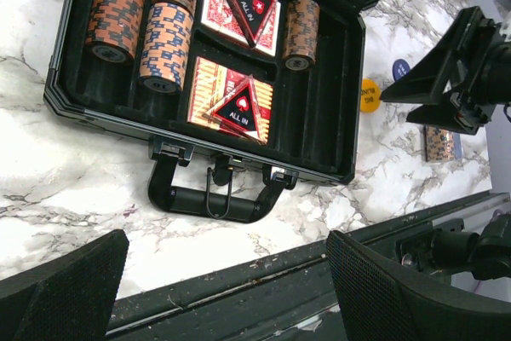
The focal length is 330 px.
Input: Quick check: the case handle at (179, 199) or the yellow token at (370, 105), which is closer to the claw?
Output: The case handle.
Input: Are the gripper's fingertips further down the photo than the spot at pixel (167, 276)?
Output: No.
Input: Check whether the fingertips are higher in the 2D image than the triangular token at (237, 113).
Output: No.
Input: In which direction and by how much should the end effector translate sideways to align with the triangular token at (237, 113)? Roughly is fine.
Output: 3 millimeters to the right.
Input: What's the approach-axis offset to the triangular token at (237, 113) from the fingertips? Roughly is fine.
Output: 190 millimeters.
